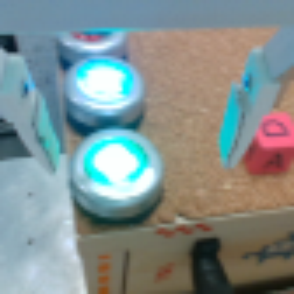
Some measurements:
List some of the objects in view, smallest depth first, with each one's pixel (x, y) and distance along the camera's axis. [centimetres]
1. round silver push light: [117, 176]; 25.2 cm
2. red letter cube: [271, 148]; 28.5 cm
3. round silver push light: [103, 92]; 29.6 cm
4. round silver push light: [71, 47]; 33.5 cm

